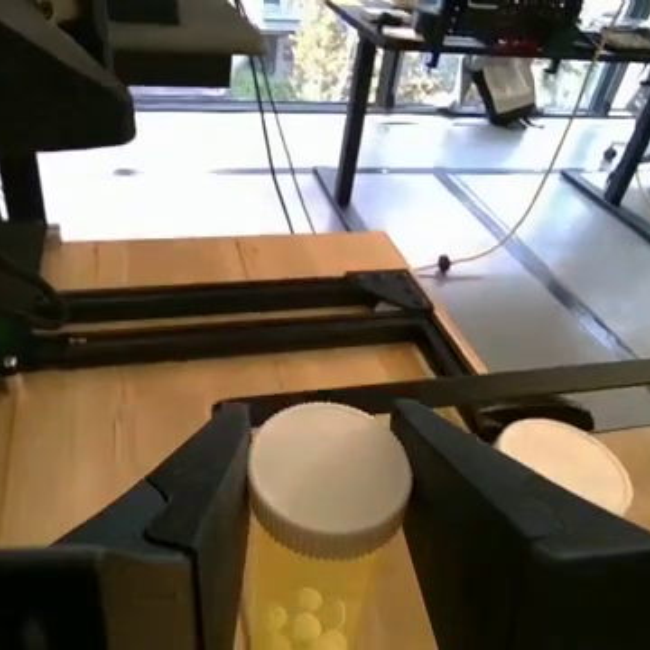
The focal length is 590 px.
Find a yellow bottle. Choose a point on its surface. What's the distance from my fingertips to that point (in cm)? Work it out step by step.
Where the fingertips would meet: at (328, 424), depth: about 10.9 cm
Yellow bottle: at (329, 475), depth: about 9.0 cm
Ahead = object depth - fingertip depth = 9.0 - 10.9 = -1.9 cm
Right of the fingertips: about -0.2 cm
Down from the fingertips: about 0.5 cm
Distance = sqrt(ahead^2 + right^2 + down^2) = sqrt((-1.9)^2 + (-0.2)^2 + 0.5^2) = 2.0 cm
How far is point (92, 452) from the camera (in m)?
0.367
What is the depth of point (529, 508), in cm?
6.6
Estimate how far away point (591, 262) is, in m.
2.379
